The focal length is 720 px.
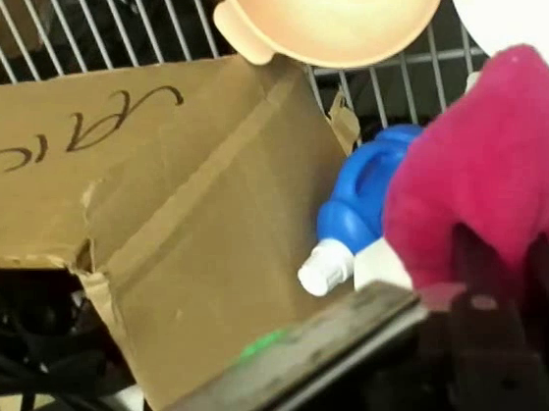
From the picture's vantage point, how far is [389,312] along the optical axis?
0.400 ft

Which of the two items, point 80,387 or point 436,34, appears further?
point 436,34

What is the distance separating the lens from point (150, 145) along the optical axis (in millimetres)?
334

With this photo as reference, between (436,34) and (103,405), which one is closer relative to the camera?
(103,405)

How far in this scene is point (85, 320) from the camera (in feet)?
1.060

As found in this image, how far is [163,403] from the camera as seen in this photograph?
1.075 ft

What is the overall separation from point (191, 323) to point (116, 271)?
4.8cm

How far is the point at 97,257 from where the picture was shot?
30.3cm

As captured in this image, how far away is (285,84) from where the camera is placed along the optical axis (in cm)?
43.1

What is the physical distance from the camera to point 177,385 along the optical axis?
1.091 ft

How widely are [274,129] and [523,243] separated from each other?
0.885 ft

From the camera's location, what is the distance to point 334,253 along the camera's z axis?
0.386m

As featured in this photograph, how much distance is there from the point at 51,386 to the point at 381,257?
14.8cm

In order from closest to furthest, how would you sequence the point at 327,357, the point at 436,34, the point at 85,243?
the point at 327,357 < the point at 85,243 < the point at 436,34

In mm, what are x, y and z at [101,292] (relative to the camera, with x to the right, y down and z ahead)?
(-68, 35, 302)

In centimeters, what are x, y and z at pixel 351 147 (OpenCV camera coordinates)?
(5.1, -3.8, 47.4)

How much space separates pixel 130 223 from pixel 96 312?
0.041 metres
